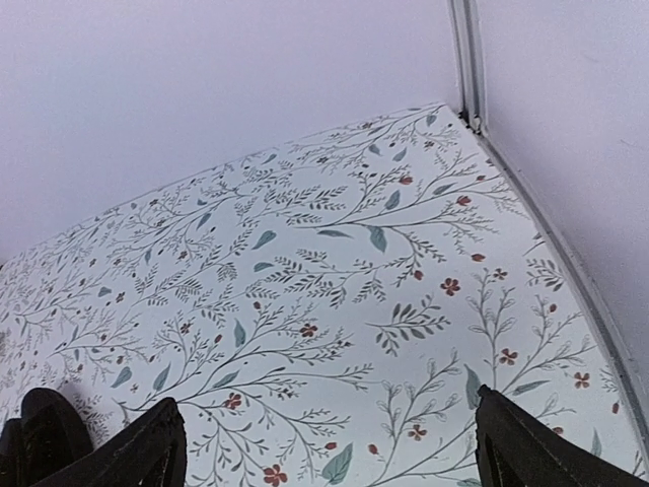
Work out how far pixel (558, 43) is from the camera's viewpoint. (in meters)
around 0.217 m
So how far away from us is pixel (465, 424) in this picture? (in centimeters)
around 20.2 cm
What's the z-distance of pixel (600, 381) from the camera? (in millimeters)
around 182 mm
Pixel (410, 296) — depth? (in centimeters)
around 28.5 cm
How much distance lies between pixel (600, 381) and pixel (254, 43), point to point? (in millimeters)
around 521 mm
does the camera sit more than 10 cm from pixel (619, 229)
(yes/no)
yes
